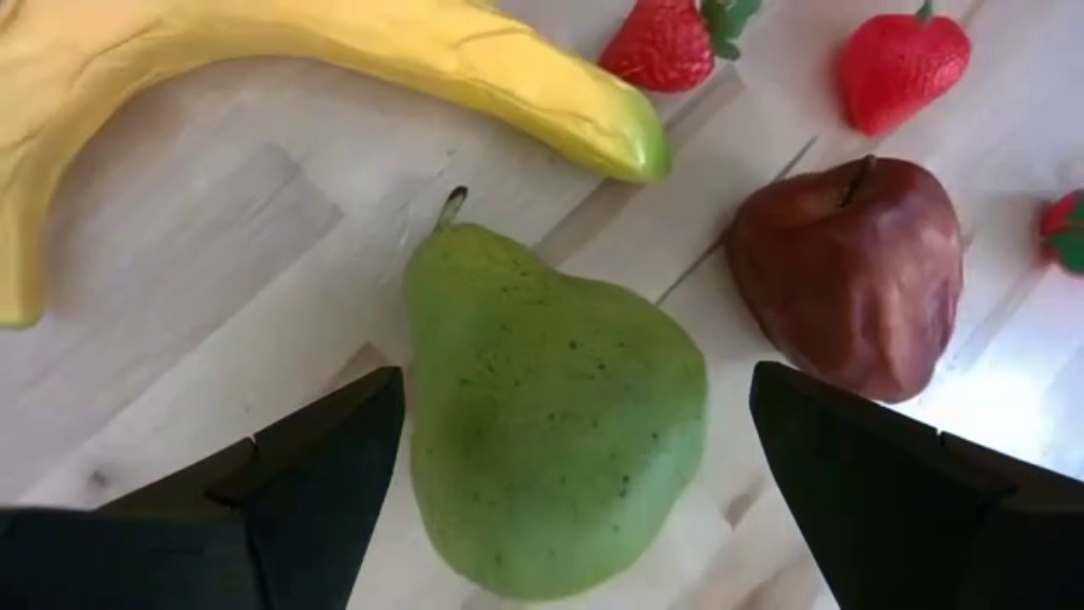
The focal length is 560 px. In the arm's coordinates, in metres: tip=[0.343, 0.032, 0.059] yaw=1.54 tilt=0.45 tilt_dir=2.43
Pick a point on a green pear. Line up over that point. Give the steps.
Green pear: pixel (551, 422)
Where the gripper would land: (592, 396)
Offset right in the picture ~ -0.009 m
Offset up in the picture ~ -0.004 m
Picture right, in the arm's axes = (cos(yaw), sin(yaw)) = (cos(1.54), sin(1.54)) = (0.031, 1.000)
Picture up, in the arm's axes = (-sin(yaw), cos(yaw)) = (-1.000, 0.031)
Move = offset right * picture right + offset up * picture up = -0.009 * (0.031, 1.000) + (-0.004) * (-1.000, 0.031) = (0.004, -0.009) m
Target = tip + move = (0.343, 0.032) + (0.004, -0.009) = (0.347, 0.023) m
Distance to move = sqrt(0.004**2 + (-0.009)**2) = 0.010 m
Lined up already (within 0.02 m)? 0.010 < 0.02, so yes
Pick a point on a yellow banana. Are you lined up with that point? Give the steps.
Yellow banana: pixel (348, 33)
Where the gripper would land: (592, 396)
Offset right in the picture ~ -0.047 m
Offset up in the picture ~ 0.081 m
Picture right, in the arm's axes = (cos(yaw), sin(yaw)) = (cos(1.54), sin(1.54)) = (0.031, 1.000)
Picture up, in the arm's axes = (-sin(yaw), cos(yaw)) = (-1.000, 0.031)
Move = offset right * picture right + offset up * picture up = -0.047 * (0.031, 1.000) + 0.081 * (-1.000, 0.031) = (-0.082, -0.044) m
Target = tip + move = (0.343, 0.032) + (-0.082, -0.044) = (0.261, -0.012) m
Distance to move = sqrt((-0.082)**2 + (-0.044)**2) = 0.093 m
Lined up (within 0.02 m)? 0.093 >= 0.02, so no
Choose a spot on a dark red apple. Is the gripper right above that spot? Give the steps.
Dark red apple: pixel (849, 270)
Where the gripper would land: (592, 396)
Offset right in the picture ~ 0.081 m
Offset up in the picture ~ 0.027 m
Picture right, in the arm's axes = (cos(yaw), sin(yaw)) = (cos(1.54), sin(1.54)) = (0.031, 1.000)
Picture up, in the arm's axes = (-sin(yaw), cos(yaw)) = (-1.000, 0.031)
Move = offset right * picture right + offset up * picture up = 0.081 * (0.031, 1.000) + 0.027 * (-1.000, 0.031) = (-0.024, 0.082) m
Target = tip + move = (0.343, 0.032) + (-0.024, 0.082) = (0.319, 0.114) m
Distance to move = sqrt((-0.024)**2 + 0.082**2) = 0.085 m
Lined up (within 0.02 m)? 0.085 >= 0.02, so no
